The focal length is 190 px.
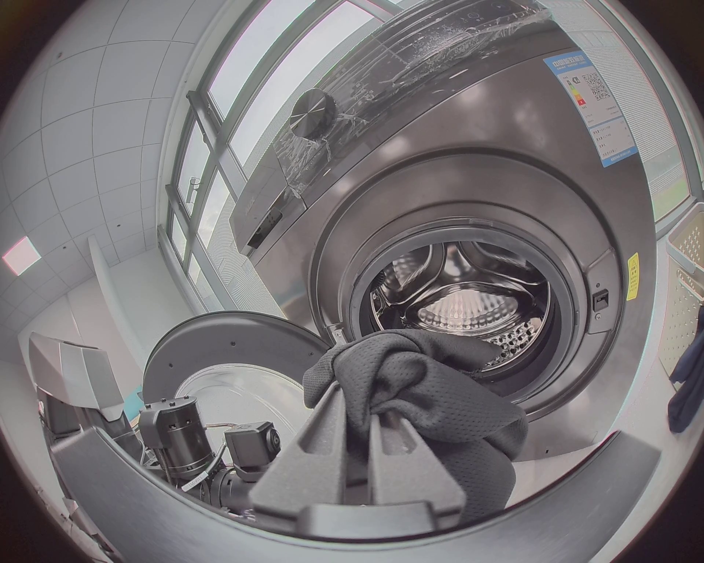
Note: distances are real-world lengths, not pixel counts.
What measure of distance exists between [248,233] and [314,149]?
0.658 feet

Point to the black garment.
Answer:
(421,388)

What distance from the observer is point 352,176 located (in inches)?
7.63

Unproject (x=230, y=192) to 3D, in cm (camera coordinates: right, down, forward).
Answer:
(-95.2, -70.1, 125.0)

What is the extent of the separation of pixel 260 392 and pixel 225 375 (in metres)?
0.07

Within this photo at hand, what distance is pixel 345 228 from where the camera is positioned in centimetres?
23.8

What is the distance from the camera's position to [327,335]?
35.9cm

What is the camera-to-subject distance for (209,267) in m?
2.29

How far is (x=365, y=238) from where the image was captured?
233 millimetres

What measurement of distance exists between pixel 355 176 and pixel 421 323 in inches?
20.62

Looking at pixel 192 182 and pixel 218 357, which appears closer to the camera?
pixel 218 357

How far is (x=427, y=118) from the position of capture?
13.3 centimetres

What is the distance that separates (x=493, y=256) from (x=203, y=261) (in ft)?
10.18

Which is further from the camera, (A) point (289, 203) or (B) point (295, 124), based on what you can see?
(A) point (289, 203)

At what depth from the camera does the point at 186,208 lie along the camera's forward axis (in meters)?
1.92

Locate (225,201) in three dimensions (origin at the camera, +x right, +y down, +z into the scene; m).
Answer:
(-1.234, -0.786, 1.558)

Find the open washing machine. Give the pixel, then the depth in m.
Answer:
[440, 184], 0.164 m

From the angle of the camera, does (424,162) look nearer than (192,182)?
Yes

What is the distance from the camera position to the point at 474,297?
1.547 feet
